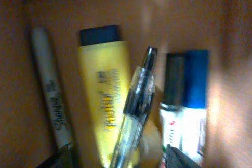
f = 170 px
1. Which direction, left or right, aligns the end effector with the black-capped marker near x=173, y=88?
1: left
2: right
2
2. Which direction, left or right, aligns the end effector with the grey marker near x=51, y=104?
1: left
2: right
1
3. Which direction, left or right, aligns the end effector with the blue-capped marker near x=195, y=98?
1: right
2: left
1
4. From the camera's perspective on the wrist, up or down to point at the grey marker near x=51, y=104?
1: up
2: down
1
